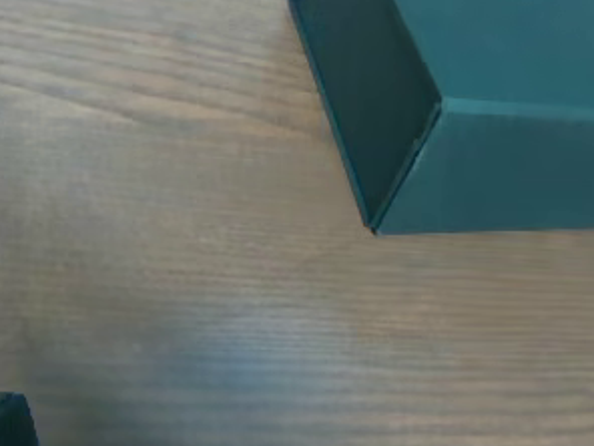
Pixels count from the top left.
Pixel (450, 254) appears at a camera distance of 30.7 centimetres.
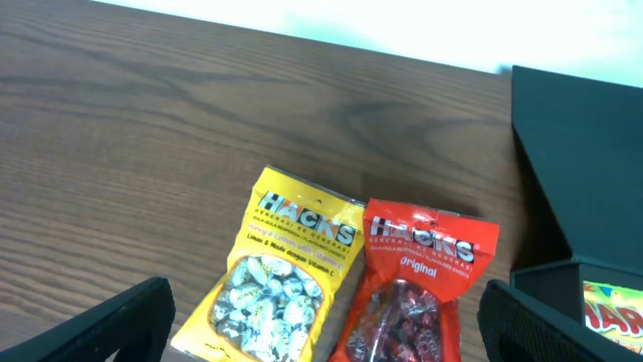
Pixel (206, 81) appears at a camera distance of 37.1 centimetres.
